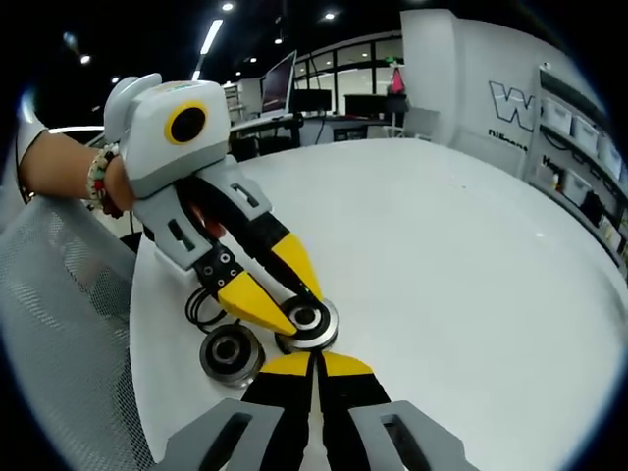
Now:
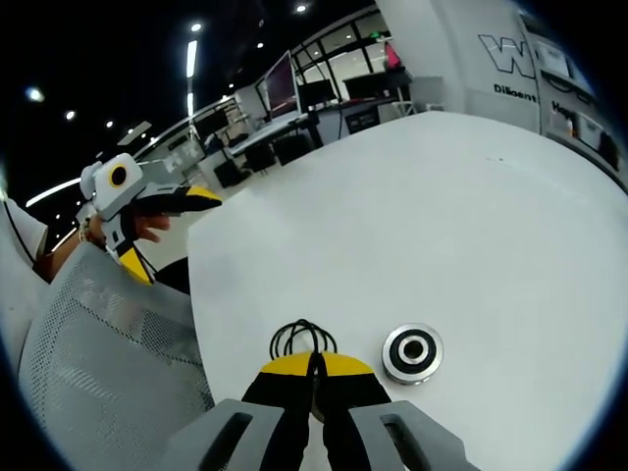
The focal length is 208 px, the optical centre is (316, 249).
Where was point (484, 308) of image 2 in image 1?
[402, 306]
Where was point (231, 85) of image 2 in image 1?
[238, 73]
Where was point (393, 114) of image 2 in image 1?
[381, 135]
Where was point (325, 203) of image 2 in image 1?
[278, 193]
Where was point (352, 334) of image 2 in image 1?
hidden
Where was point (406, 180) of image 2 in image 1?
[361, 187]
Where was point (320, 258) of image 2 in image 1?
hidden
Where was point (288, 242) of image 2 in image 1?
hidden
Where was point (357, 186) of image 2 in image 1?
[313, 185]
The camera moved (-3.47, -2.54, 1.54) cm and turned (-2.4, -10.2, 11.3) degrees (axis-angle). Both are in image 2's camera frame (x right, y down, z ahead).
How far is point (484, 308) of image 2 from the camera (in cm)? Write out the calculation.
Match in image 1: (402, 306)
Lens distortion: too large to triangulate
Depth by eye ≈ 12.3 cm
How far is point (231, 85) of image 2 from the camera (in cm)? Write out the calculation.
Match in image 1: (238, 73)
Lens distortion: too large to triangulate
Depth by eye ≈ 340.2 cm
